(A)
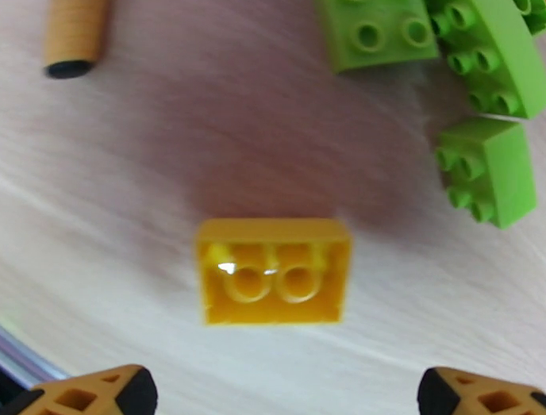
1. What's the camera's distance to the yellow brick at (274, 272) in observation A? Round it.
0.10 metres.
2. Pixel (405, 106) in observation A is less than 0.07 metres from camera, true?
Nope.
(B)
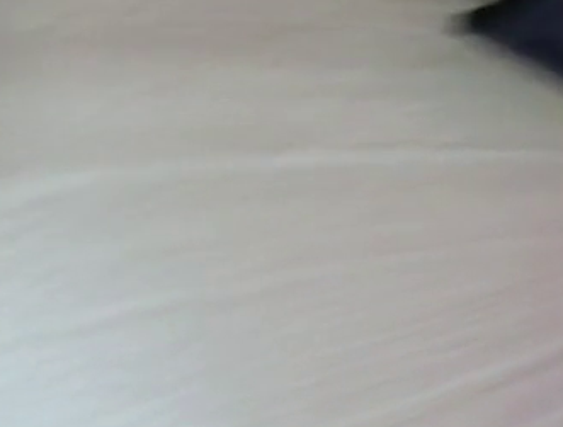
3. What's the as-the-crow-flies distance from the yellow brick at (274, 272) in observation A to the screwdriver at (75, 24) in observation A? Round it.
0.10 metres.
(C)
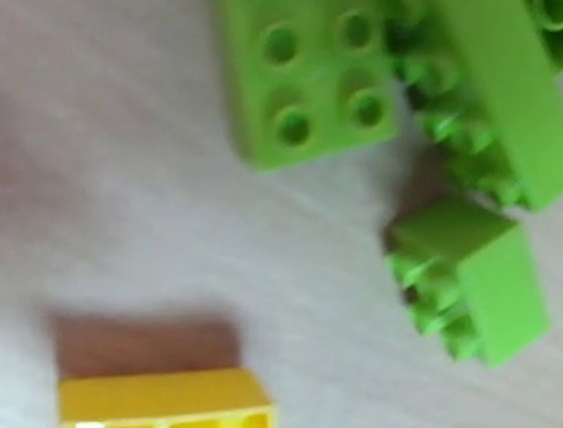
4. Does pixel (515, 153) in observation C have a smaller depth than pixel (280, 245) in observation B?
Yep.
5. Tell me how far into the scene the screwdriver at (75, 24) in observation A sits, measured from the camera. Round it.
0.08 metres.
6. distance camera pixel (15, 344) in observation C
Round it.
0.14 metres.
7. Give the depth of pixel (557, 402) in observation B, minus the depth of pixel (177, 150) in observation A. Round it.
0.18 metres.
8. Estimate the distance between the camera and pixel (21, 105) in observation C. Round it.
0.13 metres.
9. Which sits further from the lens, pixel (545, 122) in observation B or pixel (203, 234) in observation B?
Pixel (545, 122) in observation B.
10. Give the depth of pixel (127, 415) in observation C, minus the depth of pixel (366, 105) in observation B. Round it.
-0.06 metres.
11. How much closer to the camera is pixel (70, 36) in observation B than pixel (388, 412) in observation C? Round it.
0.04 metres.
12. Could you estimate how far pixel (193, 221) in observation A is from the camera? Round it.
0.12 metres.
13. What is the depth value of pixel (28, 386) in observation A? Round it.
0.15 metres.
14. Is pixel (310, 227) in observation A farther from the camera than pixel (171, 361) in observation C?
Nope.
